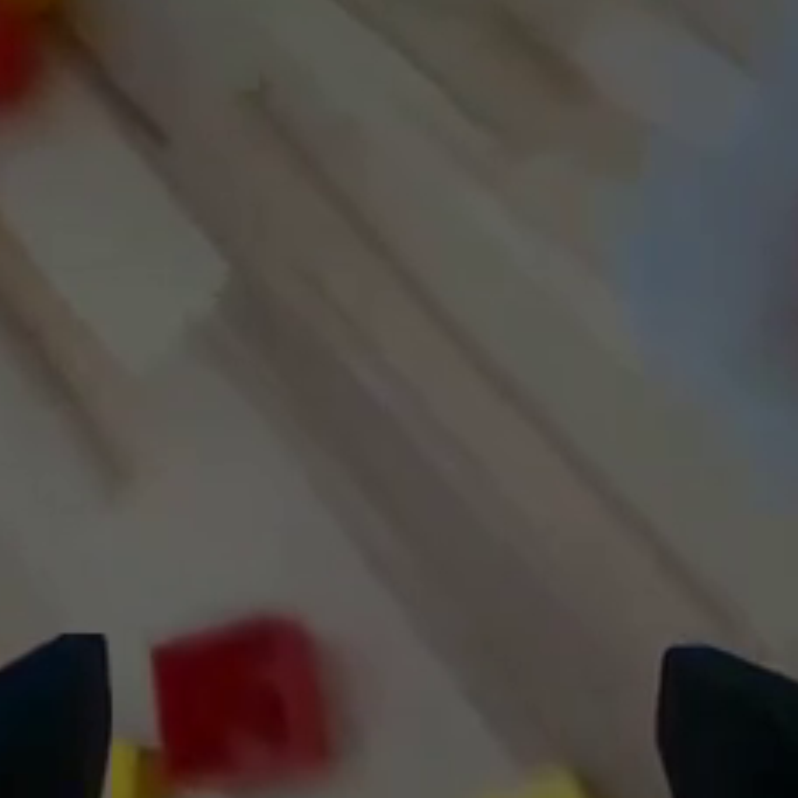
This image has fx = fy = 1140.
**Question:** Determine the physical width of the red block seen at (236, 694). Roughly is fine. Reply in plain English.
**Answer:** Edge to edge, the red block seen at (236, 694) spans 4 centimeters.

